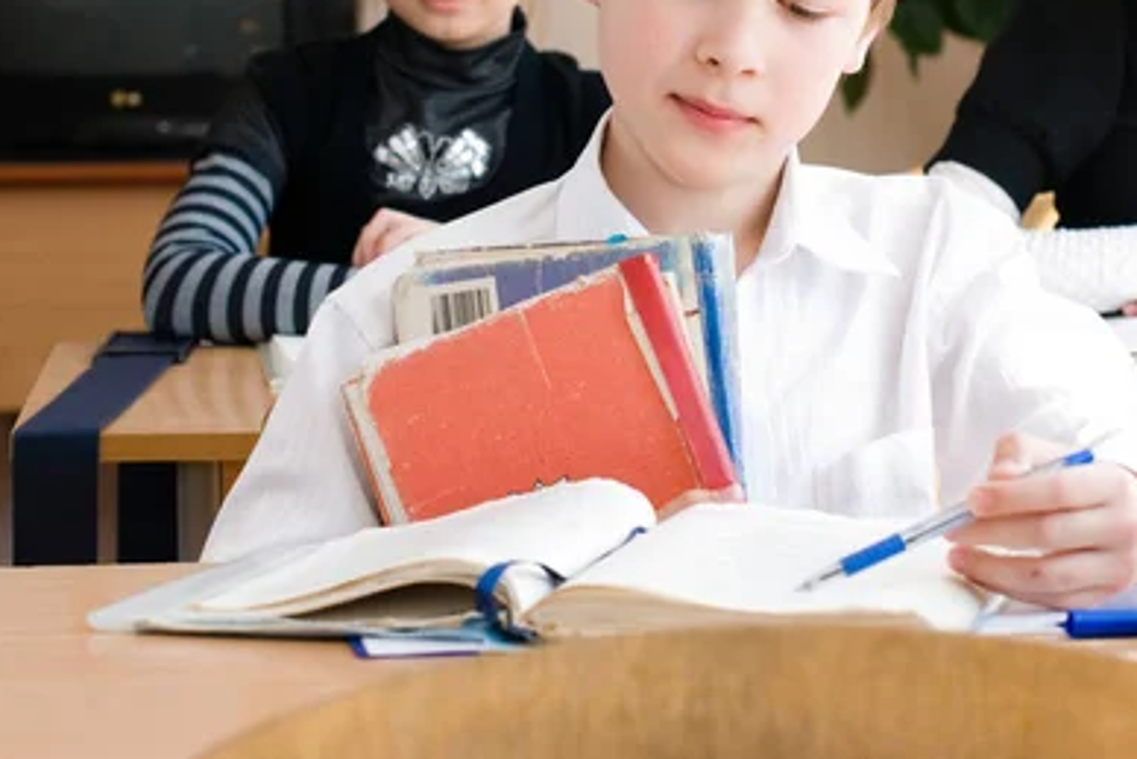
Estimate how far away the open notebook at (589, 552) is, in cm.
145.2
